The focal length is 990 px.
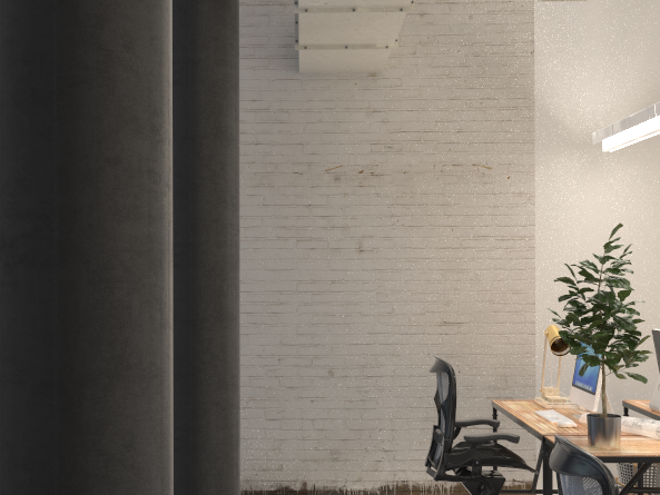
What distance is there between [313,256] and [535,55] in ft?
6.98

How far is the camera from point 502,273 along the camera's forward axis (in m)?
7.07

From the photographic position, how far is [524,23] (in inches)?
280

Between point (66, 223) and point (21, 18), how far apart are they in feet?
1.78

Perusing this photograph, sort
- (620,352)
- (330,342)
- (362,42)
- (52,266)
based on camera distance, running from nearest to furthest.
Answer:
(52,266) → (620,352) → (362,42) → (330,342)

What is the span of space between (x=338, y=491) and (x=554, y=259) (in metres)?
2.24

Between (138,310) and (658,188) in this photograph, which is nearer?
(138,310)

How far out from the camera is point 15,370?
98.7 inches

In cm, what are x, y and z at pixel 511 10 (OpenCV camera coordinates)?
(128, -168, 711)

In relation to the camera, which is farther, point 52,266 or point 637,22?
point 637,22

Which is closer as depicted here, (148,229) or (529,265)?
(148,229)

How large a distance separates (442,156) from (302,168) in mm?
999

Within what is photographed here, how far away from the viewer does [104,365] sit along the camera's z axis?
2517mm

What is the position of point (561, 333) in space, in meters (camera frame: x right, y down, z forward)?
(1.11, 0.41, 4.82)

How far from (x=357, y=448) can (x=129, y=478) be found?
4586 mm

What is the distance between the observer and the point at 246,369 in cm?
699

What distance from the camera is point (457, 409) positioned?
703 cm

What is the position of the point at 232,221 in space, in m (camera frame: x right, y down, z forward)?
(-0.57, -0.15, 5.72)

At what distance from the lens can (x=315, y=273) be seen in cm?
703

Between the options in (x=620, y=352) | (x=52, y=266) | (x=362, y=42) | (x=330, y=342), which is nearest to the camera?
(x=52, y=266)

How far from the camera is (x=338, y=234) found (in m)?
7.04

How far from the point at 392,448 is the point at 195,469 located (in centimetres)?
190

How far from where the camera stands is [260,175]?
277 inches
